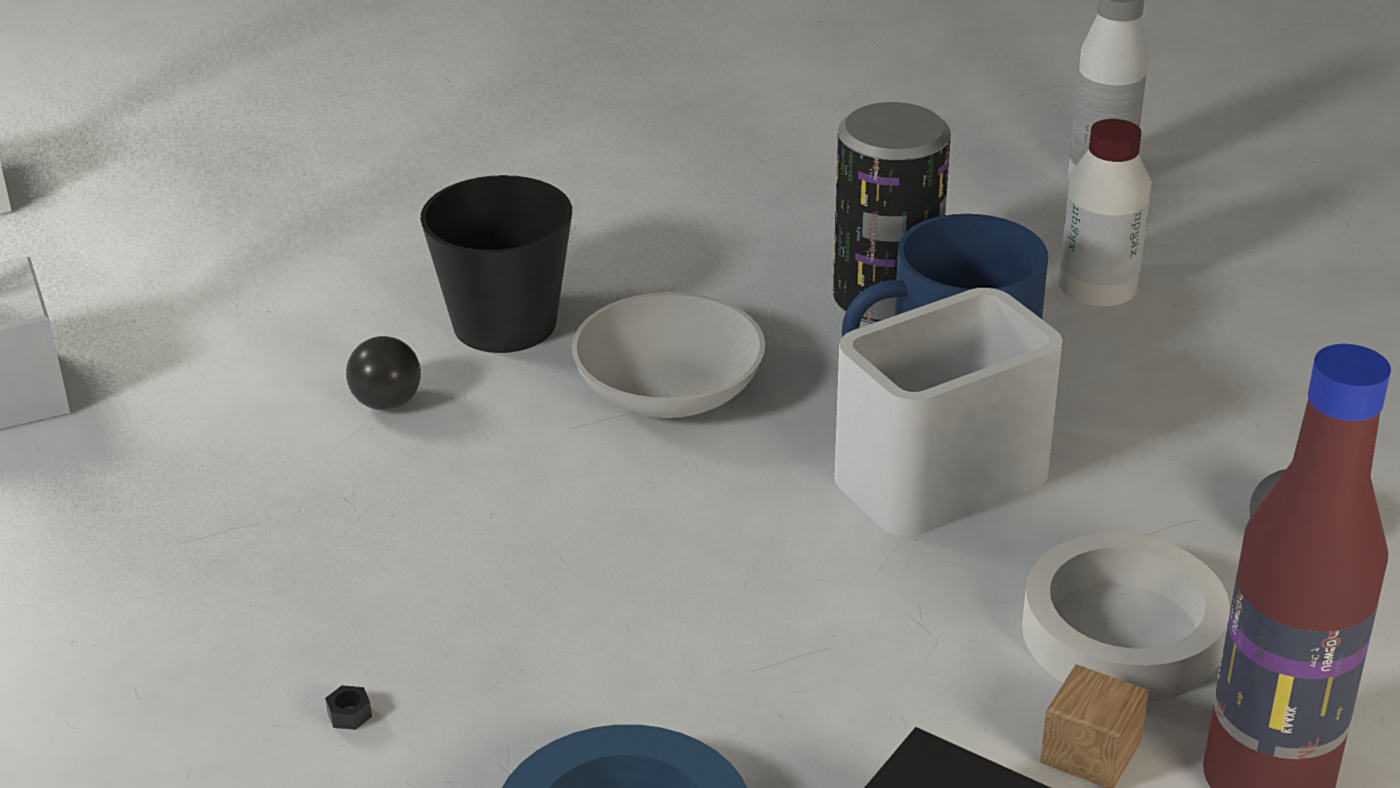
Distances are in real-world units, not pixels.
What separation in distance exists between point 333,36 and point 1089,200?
642mm

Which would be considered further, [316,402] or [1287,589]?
[316,402]

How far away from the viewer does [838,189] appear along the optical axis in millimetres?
1269

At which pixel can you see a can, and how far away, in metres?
(884, 193), 1.242 metres

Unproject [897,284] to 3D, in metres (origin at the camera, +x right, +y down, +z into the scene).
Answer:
(0.111, -0.062, 1.206)

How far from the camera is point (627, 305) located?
4.162 ft

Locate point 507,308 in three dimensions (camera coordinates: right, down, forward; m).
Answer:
(-0.113, -0.050, 1.254)

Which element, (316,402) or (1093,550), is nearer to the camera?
(1093,550)

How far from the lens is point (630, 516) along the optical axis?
45.32 inches

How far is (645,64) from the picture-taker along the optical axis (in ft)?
5.209

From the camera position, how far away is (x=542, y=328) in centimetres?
128.0

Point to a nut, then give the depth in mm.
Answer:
(348, 700), 1031 mm

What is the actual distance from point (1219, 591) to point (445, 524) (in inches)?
15.94

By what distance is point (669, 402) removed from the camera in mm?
1186

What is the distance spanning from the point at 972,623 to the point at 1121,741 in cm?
13.1

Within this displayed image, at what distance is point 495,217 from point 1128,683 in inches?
20.14

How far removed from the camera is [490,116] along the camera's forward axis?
1523mm

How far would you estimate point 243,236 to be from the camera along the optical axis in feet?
4.567

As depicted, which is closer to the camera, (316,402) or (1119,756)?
(1119,756)
